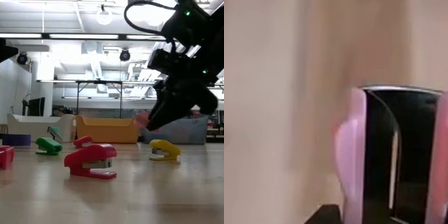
(1) Let me know whether the spot at (254, 12) is farther from the camera than 9.7 cm.
Solution: yes
(2) In the actual world, the spot at (394, 71) is how far from the pink staple remover at pixel (394, 164)? (Unit: cm) Digits only.
Solution: 9.6
(3) Would you say the spot at (267, 25) sits under 10 cm away from the camera?
Solution: no
(4) Compute the norm of the vector from the spot at (317, 3) to the spot at (372, 144). (Unit: cm) Digits only.
Solution: 11.1
(5) Report the point-to-point distance between the spot at (427, 130) and the spot at (373, 35). (Unit: cm) Digits only.
Solution: 10.2
(6) Tell me how far into the scene the pink staple remover at pixel (394, 164) sits, measured from the camera. (Unit: cm) Digits only.
Solution: 9.0
